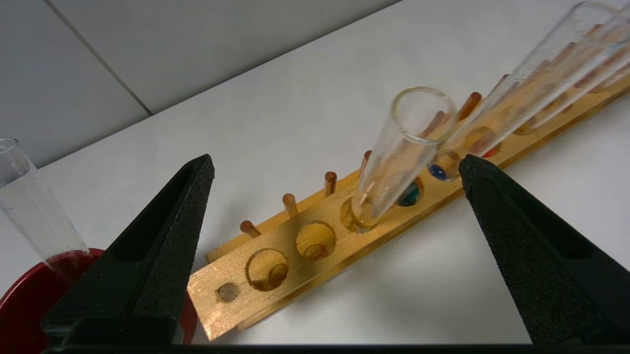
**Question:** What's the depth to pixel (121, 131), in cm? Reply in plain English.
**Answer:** Pixel (121, 131) appears at a camera distance of 31.0 centimeters.

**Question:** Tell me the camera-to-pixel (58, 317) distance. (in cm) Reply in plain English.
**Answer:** Seen from the camera, pixel (58, 317) lies at a depth of 6.2 centimeters.

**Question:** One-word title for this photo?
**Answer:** Laboratory

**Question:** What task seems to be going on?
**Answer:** Clear tubes are being placed into or taken out of a wooden rack.

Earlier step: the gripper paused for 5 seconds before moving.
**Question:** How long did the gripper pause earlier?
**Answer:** 5 seconds

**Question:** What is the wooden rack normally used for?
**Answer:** Holding test tubes upright

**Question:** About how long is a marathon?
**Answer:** About 42 kilometres

